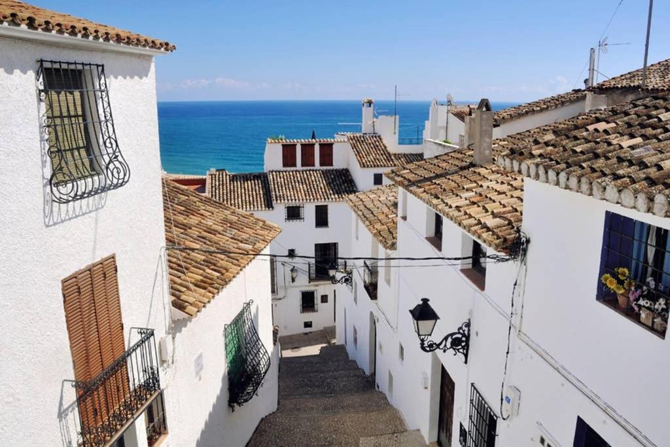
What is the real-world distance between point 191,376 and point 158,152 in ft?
14.0

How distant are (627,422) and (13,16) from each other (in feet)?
22.0

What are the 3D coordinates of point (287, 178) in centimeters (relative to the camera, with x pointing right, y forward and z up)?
(-271, 3014, 255)

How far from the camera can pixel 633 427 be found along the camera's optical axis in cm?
488

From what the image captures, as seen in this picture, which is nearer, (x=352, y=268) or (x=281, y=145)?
(x=352, y=268)

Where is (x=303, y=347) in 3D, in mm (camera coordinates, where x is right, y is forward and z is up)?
(-1704, 28875, -6814)

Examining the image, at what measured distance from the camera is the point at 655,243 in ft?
16.0

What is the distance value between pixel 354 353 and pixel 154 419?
1377 cm

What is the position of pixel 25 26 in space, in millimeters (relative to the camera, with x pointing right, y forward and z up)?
(-2836, 4832, 1806)

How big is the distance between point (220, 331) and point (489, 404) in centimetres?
571

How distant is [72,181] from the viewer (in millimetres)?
5789

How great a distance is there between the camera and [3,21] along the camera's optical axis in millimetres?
4531

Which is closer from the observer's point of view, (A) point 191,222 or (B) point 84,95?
(B) point 84,95

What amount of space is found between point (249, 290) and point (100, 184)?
723cm

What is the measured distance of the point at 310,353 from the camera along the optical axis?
27859mm

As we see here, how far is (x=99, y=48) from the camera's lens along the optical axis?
6.26 meters

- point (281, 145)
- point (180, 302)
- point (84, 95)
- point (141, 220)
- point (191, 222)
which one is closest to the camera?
point (84, 95)

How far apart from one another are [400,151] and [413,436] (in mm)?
22957

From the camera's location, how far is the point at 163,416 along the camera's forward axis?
8641 millimetres

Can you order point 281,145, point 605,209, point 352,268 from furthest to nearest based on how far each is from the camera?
point 281,145 → point 352,268 → point 605,209

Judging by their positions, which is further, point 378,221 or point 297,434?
point 378,221

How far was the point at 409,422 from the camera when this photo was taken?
42.2 ft

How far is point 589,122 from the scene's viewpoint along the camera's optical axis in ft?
22.8
